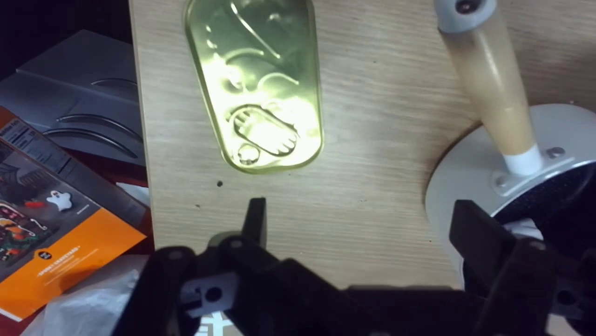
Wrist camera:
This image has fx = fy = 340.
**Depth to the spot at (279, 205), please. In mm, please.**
Roughly 315 mm.

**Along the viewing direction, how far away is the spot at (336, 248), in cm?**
Roughly 35.9 cm.

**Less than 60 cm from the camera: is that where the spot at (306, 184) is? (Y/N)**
Y.

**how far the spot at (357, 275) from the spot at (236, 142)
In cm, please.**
Roughly 22.0 cm.

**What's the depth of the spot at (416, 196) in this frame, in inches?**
Roughly 12.8 in.

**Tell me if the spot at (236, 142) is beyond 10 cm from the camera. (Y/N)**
Y.

